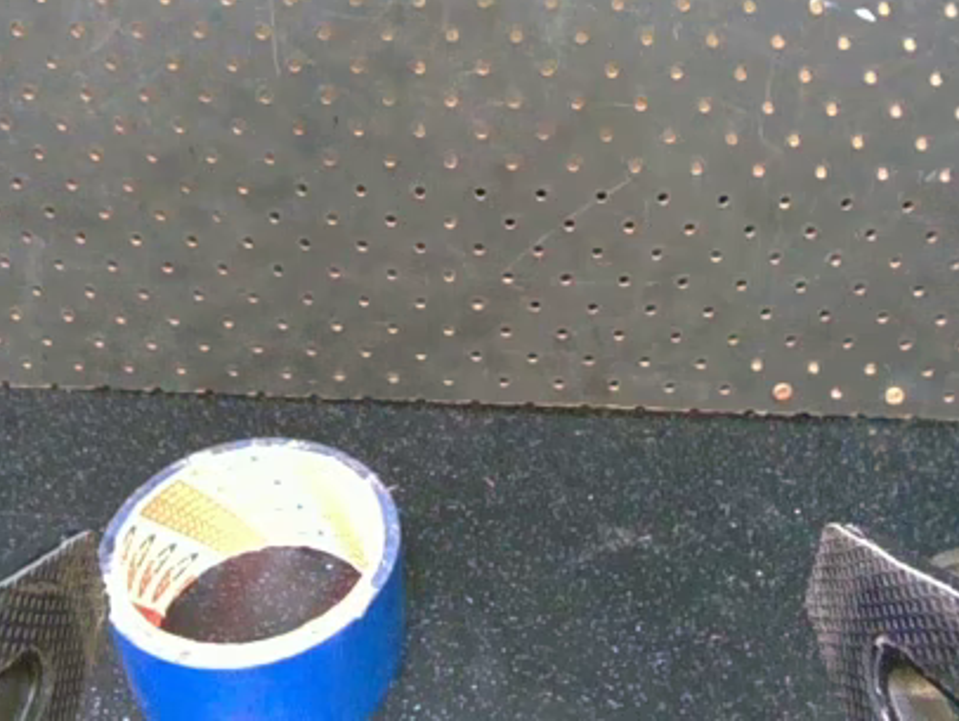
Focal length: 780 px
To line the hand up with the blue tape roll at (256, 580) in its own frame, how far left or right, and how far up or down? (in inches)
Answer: left by 3.0 inches / down by 5.7 inches
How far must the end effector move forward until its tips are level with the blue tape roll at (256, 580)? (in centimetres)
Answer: 12.2 centimetres
